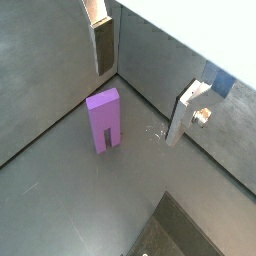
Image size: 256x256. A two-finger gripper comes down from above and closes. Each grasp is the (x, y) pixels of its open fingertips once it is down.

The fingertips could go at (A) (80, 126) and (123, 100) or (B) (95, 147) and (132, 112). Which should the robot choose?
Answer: A

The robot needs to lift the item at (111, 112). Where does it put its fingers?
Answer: [[83, 126], [125, 106]]

